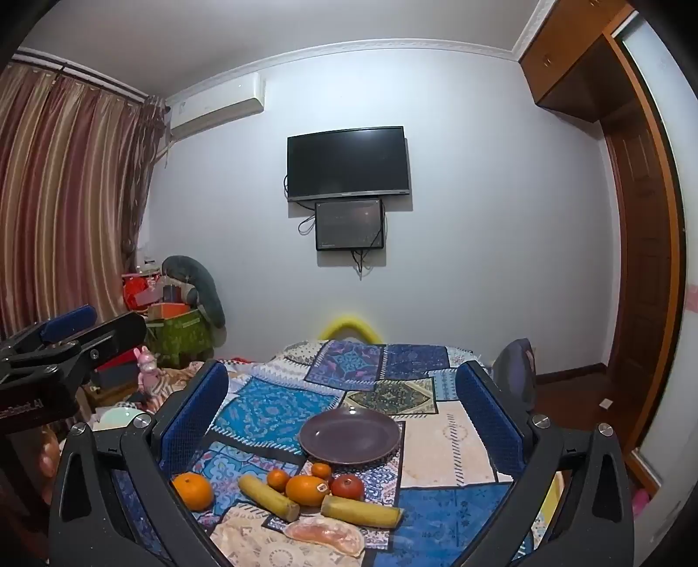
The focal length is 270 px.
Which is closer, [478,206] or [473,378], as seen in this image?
[473,378]

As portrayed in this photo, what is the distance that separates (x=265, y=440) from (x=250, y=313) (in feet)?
4.54

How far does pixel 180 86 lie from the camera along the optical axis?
5.030 ft

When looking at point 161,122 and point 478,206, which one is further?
point 161,122

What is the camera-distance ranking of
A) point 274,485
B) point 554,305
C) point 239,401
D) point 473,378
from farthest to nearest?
point 554,305 → point 239,401 → point 274,485 → point 473,378

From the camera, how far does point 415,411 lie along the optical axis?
1.846ft

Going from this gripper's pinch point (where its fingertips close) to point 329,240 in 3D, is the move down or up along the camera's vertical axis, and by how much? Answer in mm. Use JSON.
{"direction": "up", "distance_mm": 313}

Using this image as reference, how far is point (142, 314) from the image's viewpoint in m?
1.42

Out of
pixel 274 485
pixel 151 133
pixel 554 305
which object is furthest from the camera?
pixel 151 133

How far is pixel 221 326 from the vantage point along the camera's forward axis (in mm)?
1729

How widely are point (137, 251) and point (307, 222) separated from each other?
1.45 m

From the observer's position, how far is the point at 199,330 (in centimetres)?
165.0

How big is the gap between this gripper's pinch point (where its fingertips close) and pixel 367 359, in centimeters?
75.7

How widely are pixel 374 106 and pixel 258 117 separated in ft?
2.69

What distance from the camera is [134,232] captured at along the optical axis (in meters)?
1.68

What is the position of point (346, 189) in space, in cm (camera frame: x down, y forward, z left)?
(-57.4, 148.7, -3.3)

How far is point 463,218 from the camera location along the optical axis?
1456 mm

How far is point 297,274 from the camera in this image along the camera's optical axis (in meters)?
1.67

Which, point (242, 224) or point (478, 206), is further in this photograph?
point (242, 224)

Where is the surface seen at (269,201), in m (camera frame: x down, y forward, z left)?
(-0.567, 1.650, 0.464)

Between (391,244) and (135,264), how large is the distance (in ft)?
6.40

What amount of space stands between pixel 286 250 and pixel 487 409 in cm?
166.1

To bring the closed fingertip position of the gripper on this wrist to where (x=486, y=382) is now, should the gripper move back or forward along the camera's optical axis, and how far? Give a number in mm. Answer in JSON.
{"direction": "back", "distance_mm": 39}

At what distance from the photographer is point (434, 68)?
132.6 centimetres

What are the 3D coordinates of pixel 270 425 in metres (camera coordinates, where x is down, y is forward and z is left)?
(0.293, 0.515, 0.151)

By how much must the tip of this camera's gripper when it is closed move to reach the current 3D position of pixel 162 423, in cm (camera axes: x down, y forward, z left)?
(0.7, -6.4, 5.9)

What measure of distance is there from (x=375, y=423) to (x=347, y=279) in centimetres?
116.3
